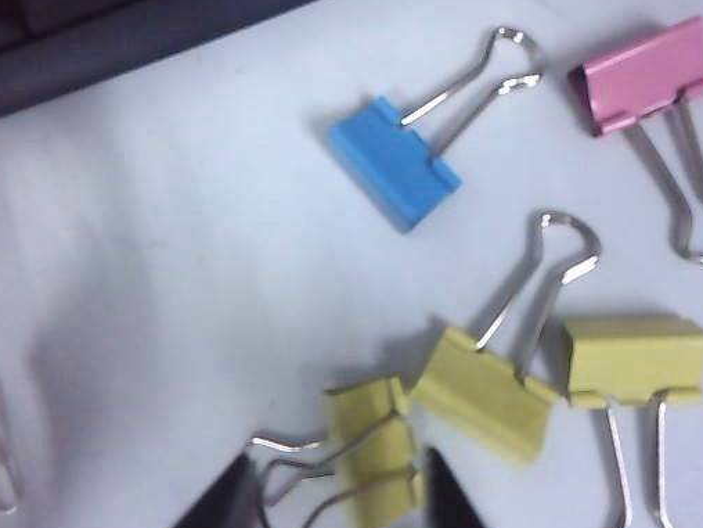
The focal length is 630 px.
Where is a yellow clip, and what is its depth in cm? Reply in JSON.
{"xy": [626, 361], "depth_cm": 12.0}
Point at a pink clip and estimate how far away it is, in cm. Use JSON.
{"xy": [637, 81], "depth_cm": 12.7}
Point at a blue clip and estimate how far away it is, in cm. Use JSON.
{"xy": [404, 175], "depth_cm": 12.7}
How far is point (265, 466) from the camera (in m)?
0.128
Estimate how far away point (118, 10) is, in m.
0.123
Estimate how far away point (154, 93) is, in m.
0.139
